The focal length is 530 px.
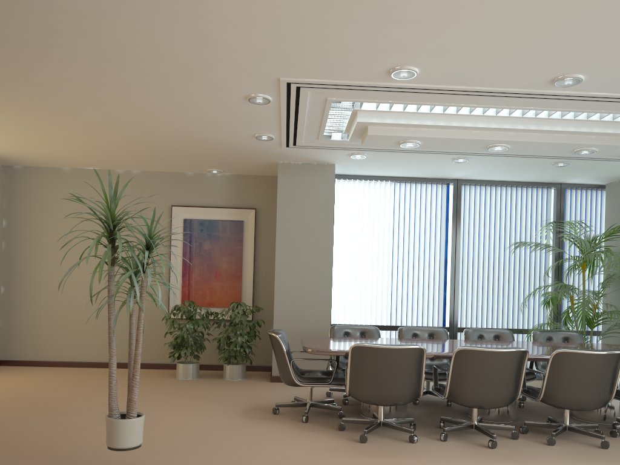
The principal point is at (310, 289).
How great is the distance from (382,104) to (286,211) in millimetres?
2543

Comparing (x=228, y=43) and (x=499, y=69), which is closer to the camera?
(x=228, y=43)

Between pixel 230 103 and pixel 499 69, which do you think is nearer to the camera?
pixel 499 69

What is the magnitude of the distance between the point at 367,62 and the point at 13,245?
6.47m

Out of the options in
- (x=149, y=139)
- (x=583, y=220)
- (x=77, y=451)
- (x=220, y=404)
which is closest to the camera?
(x=77, y=451)

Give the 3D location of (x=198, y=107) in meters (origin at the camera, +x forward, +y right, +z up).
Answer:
(5.22, -1.09, 1.78)

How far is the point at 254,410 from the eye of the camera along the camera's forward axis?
5624 millimetres

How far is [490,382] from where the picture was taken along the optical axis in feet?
14.7

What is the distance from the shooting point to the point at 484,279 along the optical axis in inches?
325

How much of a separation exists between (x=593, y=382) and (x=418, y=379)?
4.85 feet

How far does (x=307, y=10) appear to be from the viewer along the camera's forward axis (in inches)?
132

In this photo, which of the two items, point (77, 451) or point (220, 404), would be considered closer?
point (77, 451)

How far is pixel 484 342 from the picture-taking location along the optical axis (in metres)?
6.06

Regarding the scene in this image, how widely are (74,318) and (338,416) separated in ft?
15.9

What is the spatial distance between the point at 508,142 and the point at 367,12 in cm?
271

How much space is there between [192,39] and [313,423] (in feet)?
11.4

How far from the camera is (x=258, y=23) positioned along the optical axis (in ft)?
11.6

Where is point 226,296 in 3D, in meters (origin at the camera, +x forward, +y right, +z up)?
(8.22, -1.29, -0.12)

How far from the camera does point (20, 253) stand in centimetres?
812

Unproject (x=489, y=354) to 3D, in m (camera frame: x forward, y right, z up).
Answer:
(4.41, 1.48, -0.54)

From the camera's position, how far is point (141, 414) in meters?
3.70

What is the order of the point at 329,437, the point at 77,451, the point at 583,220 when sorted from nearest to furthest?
the point at 77,451 < the point at 329,437 < the point at 583,220

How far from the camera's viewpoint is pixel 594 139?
544 cm
